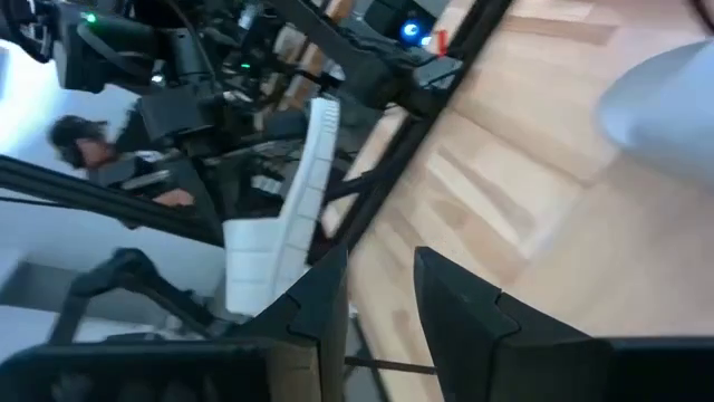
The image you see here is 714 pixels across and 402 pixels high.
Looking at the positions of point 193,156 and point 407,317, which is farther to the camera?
point 407,317

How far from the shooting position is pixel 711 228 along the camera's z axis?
24.9 centimetres

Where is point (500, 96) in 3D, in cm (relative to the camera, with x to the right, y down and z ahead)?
(21.4, -15.0, 52.9)

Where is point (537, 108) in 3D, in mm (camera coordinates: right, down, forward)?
(236, -116, 466)

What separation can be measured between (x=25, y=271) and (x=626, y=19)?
17.863 ft

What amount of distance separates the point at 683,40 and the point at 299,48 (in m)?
1.472

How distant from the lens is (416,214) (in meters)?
0.600

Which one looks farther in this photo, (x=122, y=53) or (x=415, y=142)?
(x=415, y=142)

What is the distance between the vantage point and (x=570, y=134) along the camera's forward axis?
0.413 meters

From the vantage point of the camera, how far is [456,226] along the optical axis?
0.517 meters

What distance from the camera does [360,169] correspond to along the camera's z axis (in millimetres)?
807

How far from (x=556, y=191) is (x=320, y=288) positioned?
406 mm

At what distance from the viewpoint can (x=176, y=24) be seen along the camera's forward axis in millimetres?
317

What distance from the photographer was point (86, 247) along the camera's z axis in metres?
4.059

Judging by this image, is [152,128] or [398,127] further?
[398,127]

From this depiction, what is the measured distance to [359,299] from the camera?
0.655 metres

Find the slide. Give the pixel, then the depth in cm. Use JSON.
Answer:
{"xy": [292, 212], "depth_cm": 28.1}

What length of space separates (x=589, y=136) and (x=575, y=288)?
0.592 feet
